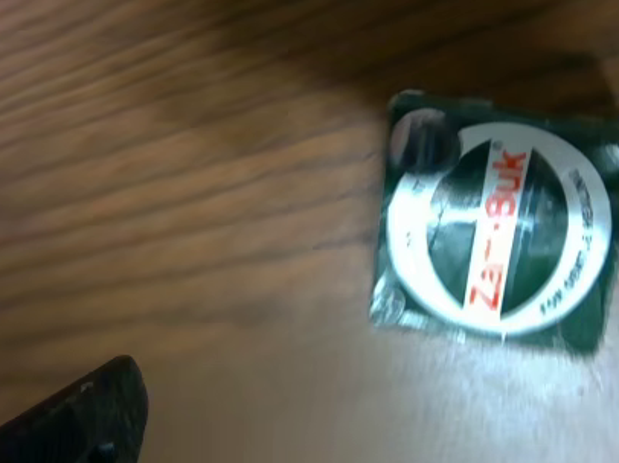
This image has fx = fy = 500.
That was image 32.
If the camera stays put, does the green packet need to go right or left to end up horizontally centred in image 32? left
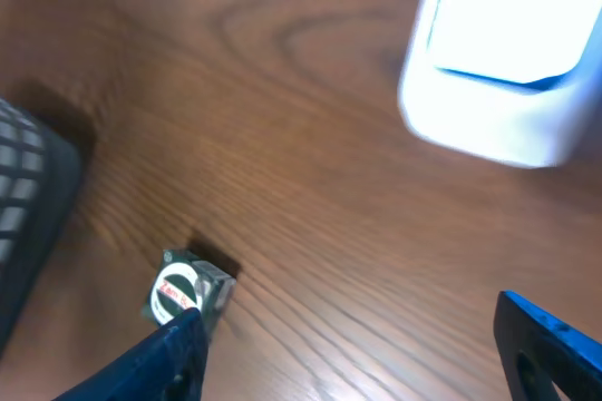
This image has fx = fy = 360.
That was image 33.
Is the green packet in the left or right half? left
